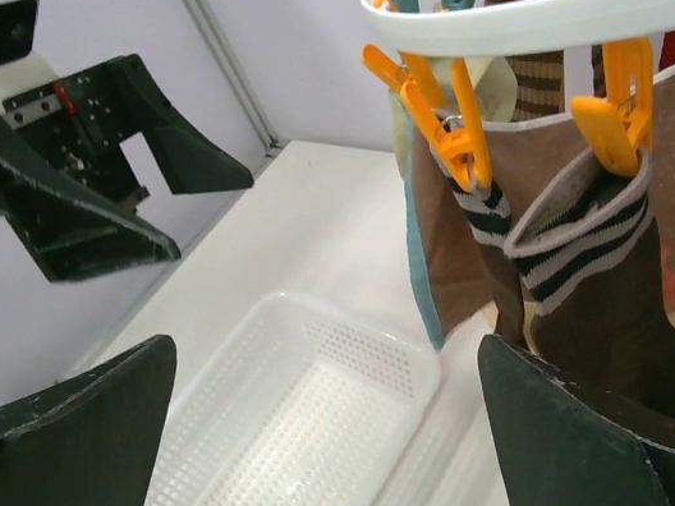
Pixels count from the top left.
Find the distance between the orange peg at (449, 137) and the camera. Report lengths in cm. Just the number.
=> 24.4
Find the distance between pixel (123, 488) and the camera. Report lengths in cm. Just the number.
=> 10.9
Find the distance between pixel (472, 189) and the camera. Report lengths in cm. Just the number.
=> 24.4
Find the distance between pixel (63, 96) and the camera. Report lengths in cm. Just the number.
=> 30.5
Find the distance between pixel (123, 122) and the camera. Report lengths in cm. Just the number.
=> 34.1
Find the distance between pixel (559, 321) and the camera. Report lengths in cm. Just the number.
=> 25.2
